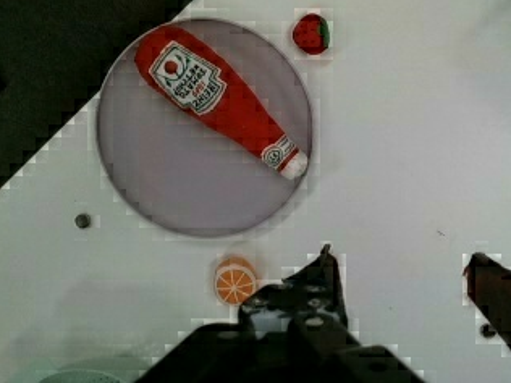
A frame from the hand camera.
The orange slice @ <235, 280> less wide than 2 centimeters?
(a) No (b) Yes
a

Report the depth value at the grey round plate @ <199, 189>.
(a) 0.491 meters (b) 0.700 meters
a

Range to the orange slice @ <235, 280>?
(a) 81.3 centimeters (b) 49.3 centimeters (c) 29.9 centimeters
b

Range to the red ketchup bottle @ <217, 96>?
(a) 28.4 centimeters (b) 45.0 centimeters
b

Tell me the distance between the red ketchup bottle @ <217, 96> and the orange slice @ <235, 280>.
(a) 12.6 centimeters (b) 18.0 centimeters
b

